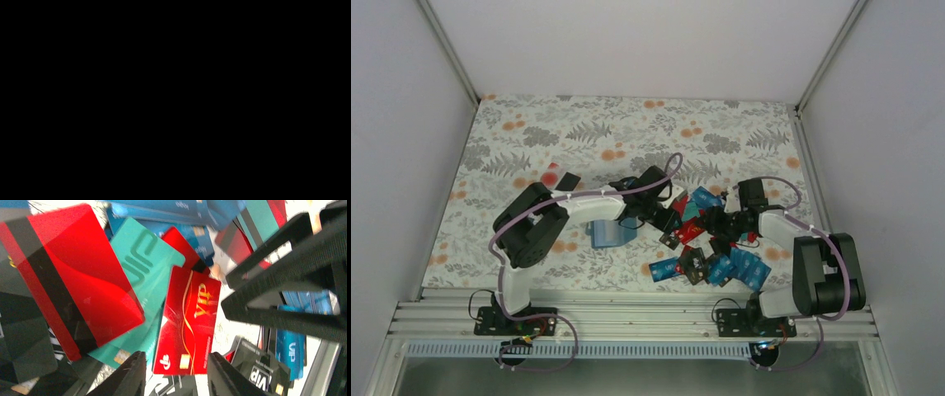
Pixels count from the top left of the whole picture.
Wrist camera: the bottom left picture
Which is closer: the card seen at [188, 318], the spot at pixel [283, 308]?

card seen at [188, 318]

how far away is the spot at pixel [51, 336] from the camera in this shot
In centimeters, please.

10.5

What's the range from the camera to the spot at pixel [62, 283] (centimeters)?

10.9

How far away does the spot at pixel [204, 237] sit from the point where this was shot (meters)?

0.163

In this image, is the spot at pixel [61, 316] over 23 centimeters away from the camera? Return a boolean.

false

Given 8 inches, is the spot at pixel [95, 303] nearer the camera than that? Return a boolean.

true

